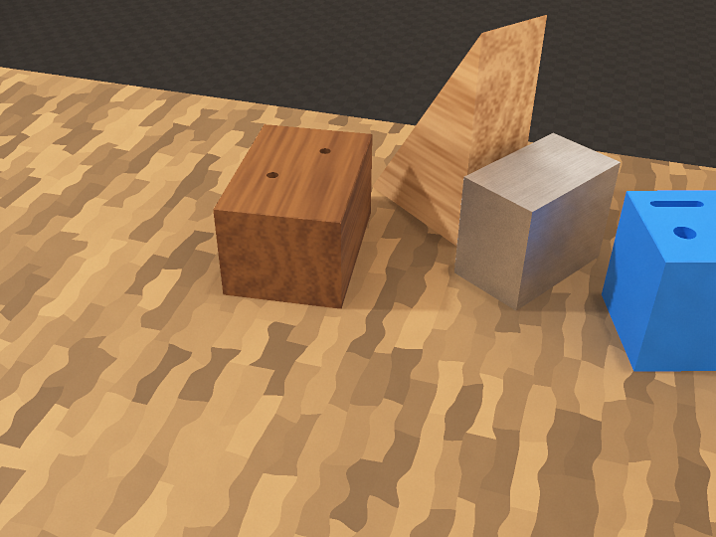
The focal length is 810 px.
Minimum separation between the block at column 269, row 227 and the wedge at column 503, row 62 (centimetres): 1.8
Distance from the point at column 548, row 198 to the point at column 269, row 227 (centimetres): 12.4
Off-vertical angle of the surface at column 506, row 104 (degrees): 0
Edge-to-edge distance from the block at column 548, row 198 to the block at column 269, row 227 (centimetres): 5.0
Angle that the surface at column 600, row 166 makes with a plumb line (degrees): 89
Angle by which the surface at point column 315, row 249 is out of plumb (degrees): 0
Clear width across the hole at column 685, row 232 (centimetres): 0.9
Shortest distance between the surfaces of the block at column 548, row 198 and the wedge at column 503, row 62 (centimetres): 0.8
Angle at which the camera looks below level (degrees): 37
